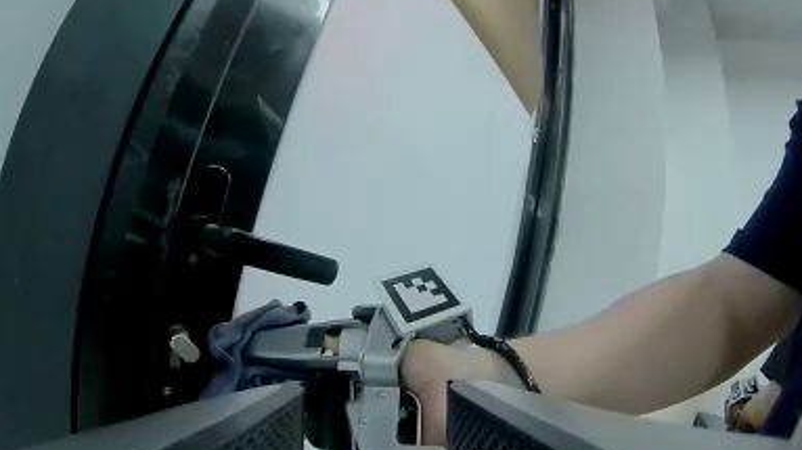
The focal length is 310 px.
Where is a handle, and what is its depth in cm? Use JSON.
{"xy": [264, 260], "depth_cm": 22.9}
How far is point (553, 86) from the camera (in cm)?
84.2
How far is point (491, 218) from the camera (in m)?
0.635
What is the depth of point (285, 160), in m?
0.305
